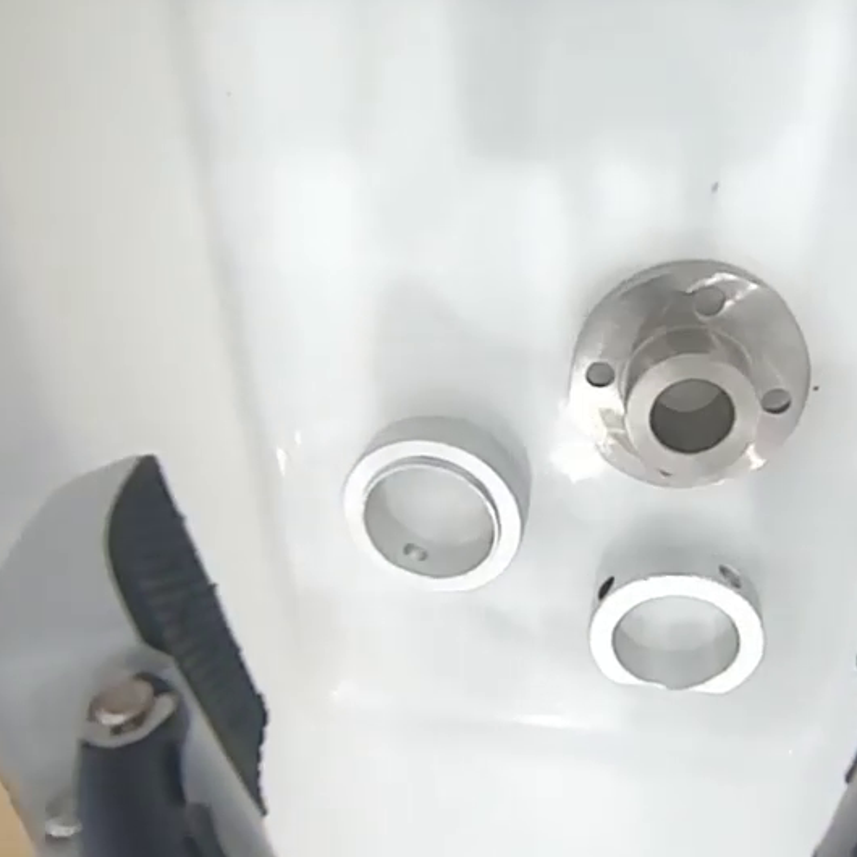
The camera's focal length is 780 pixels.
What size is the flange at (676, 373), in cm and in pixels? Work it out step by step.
Physical span: about 5.5 cm
Endpoints: (571, 373), (809, 373)
Span in the image = 809 - 571 = 238 px
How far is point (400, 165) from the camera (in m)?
0.172
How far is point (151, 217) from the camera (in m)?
0.186
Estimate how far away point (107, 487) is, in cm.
10.3
